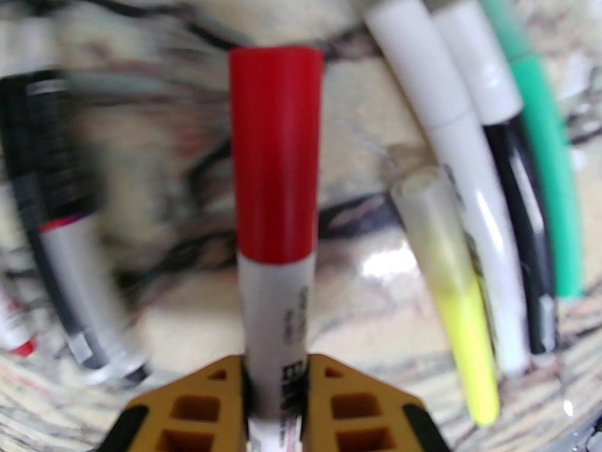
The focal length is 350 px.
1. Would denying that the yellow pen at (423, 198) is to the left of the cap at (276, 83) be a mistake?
No.
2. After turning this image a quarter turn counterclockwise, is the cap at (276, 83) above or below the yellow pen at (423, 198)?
Below.
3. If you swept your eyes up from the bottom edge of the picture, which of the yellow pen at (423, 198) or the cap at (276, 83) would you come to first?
The yellow pen.
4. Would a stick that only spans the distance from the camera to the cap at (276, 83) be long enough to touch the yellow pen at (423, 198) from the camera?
No.
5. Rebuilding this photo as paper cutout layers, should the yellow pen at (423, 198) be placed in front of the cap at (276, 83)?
No.
